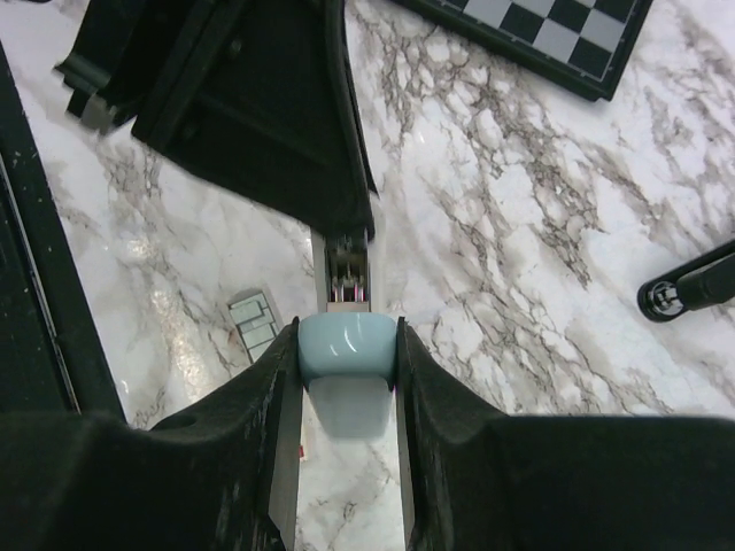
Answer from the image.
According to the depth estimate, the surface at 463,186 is 15.5 inches from the camera.
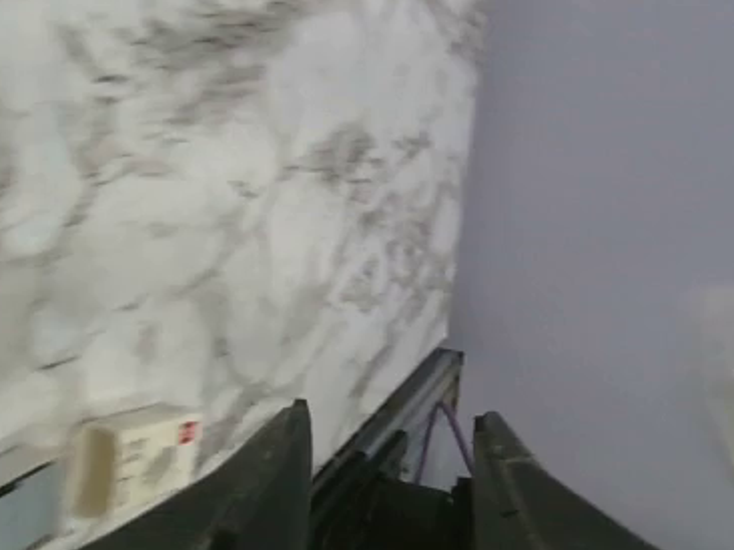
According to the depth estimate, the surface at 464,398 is 35.1 inches from the camera.
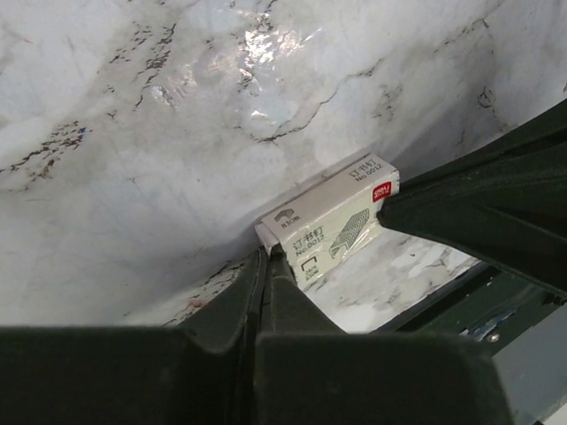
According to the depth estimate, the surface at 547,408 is 26.0 inches from the camera.
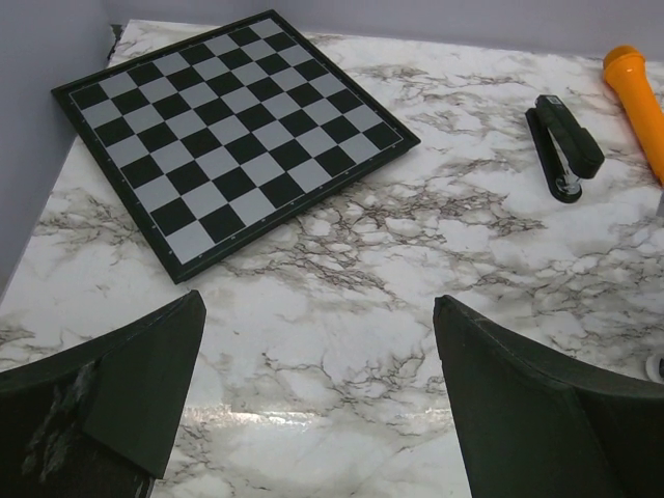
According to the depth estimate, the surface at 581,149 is 17.4 inches from the camera.
